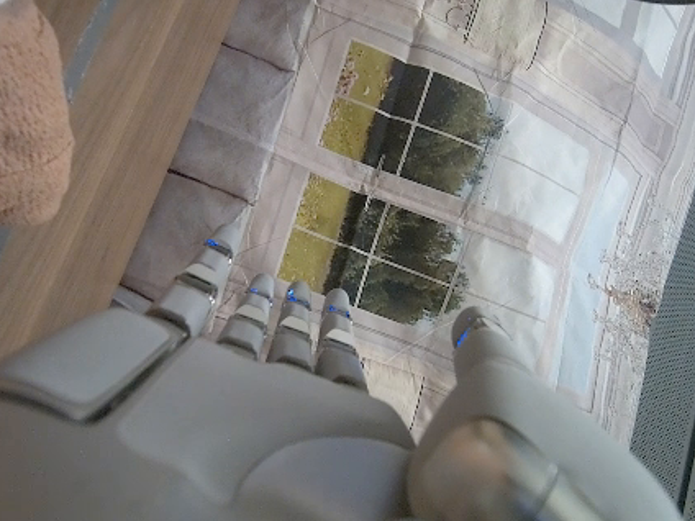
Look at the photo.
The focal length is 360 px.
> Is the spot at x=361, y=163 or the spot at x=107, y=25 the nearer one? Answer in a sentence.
Checking the spot at x=361, y=163 against the spot at x=107, y=25, the one with less depth is the spot at x=107, y=25.
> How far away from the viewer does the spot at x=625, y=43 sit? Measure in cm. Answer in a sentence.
The distance from the camera to the spot at x=625, y=43 is 66.2cm.
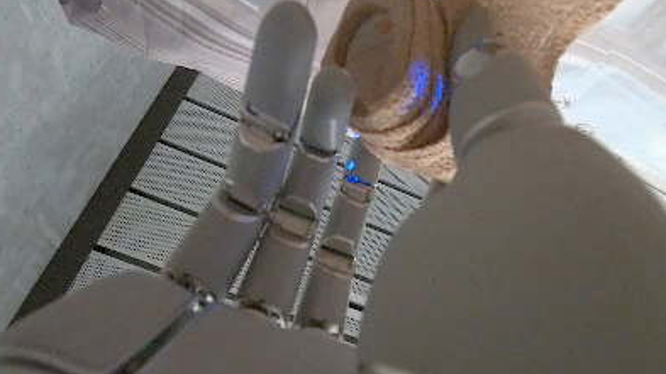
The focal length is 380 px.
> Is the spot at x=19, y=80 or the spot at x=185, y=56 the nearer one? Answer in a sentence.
Checking the spot at x=19, y=80 against the spot at x=185, y=56, the one with less depth is the spot at x=185, y=56.
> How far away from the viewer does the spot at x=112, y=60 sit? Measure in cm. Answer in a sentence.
The distance from the camera to the spot at x=112, y=60 is 110.0cm.
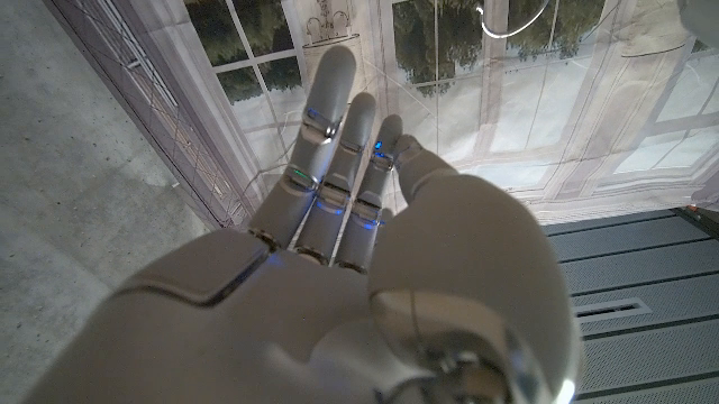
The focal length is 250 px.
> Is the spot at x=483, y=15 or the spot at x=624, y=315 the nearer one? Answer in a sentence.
Checking the spot at x=483, y=15 against the spot at x=624, y=315, the one with less depth is the spot at x=483, y=15.
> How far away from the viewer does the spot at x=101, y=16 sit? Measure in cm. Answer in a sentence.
The distance from the camera to the spot at x=101, y=16 is 41.5cm.
